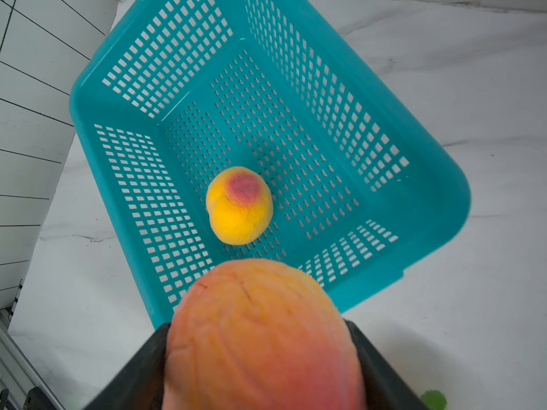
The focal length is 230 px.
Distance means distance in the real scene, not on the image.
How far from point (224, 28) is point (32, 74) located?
1.280ft

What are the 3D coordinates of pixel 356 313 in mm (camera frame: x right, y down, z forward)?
(88, 109, 255)

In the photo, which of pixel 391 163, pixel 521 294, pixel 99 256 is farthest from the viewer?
pixel 99 256

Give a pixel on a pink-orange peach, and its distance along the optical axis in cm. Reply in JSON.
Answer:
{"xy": [262, 337], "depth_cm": 6.2}

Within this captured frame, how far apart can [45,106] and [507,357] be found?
29.68 inches

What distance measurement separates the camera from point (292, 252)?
0.28 metres

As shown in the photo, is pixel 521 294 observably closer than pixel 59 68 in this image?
Yes

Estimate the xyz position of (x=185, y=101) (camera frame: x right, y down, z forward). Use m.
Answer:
(-0.134, -0.146, 0.338)

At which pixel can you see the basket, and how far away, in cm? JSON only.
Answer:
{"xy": [136, 199], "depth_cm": 25.4}

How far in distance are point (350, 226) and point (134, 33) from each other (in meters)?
0.32

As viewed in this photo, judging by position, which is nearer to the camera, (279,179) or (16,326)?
(279,179)

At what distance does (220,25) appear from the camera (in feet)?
0.96

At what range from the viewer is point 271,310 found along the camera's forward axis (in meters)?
0.07

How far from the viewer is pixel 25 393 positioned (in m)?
0.39

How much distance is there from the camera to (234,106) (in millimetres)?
314

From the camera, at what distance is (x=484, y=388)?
0.22m

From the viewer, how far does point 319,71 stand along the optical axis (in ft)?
0.69

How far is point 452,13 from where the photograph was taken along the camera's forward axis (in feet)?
0.82

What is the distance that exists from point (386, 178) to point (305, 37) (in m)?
0.14
